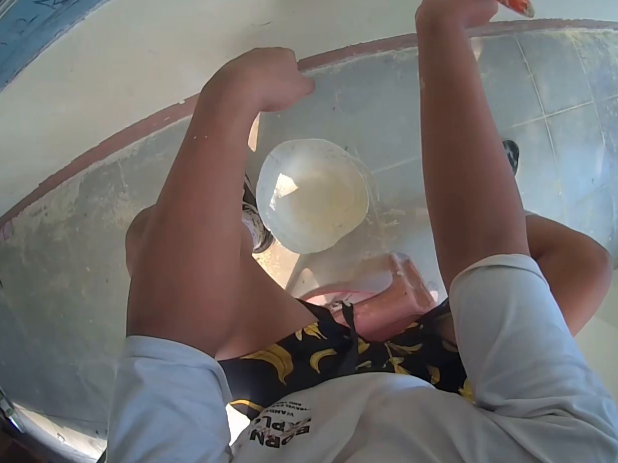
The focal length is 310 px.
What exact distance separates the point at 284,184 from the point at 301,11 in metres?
0.342

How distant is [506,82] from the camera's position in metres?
0.656

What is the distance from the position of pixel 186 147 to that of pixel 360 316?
0.452 meters

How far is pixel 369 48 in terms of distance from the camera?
2.000 feet

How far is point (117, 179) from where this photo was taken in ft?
2.361

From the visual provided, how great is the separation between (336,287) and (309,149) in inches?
14.35

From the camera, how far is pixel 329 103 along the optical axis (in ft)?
2.239

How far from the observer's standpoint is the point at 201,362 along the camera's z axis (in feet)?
0.693

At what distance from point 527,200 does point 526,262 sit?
68.3 cm

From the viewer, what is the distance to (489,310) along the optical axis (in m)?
0.193

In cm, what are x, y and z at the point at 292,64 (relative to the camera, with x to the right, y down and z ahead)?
(-1.6, -14.8, 24.6)

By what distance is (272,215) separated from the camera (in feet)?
1.978

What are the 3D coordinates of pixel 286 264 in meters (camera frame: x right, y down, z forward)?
(-0.055, 0.081, 0.750)

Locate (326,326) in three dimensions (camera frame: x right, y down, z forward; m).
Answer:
(0.027, 0.150, 0.468)

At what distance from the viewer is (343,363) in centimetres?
39.8

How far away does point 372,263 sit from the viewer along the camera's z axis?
2.457 ft

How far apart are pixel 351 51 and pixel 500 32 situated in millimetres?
481
